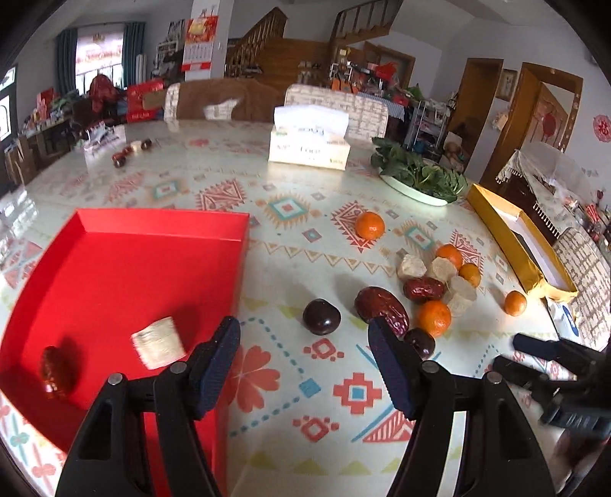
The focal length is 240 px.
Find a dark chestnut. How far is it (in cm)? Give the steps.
Pixel: (321, 318)
Edge pixels: (306, 306), (335, 329)
Apparent size = sqrt((335 - 306)^2 + (329 - 306)^2) = 37 px
Physical size ≈ 2.8 cm
Depth = focal length * physical size / apparent size = 240 * 2.8 / 37 = 18.2 cm
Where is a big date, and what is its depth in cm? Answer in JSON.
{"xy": [374, 301], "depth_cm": 17.5}
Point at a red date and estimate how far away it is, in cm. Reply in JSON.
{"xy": [423, 289], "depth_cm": 19.9}
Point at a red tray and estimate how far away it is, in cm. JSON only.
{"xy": [117, 270], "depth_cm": 17.7}
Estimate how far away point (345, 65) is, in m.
2.009
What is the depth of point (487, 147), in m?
1.990
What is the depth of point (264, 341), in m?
0.166
